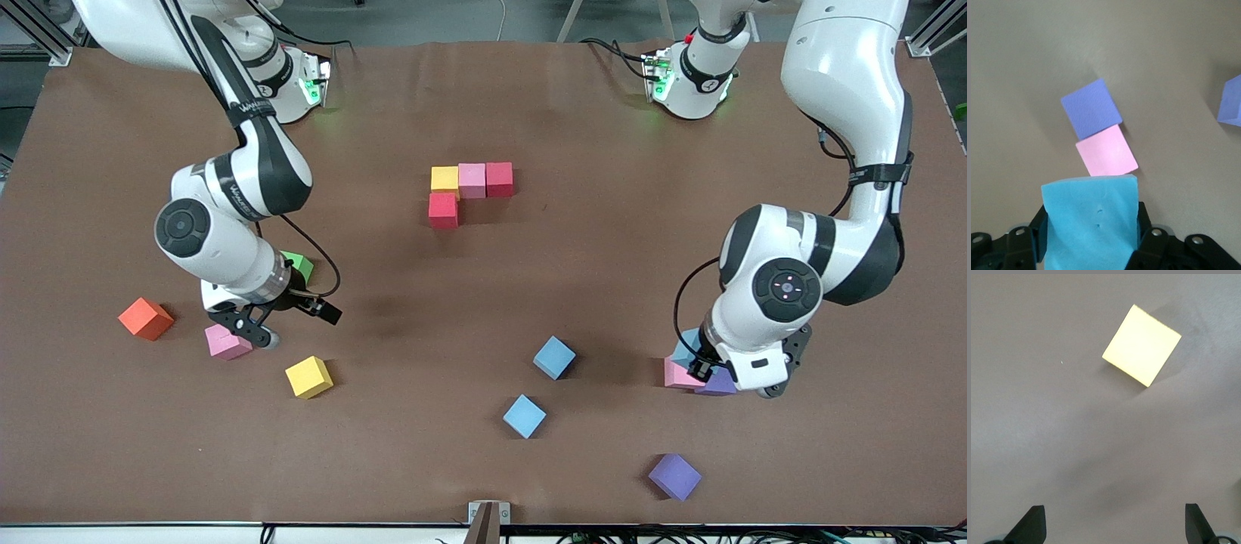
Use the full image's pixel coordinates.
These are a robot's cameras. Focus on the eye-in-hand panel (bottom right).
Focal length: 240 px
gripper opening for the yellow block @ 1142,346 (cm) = 6.0
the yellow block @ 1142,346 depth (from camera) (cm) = 24.9
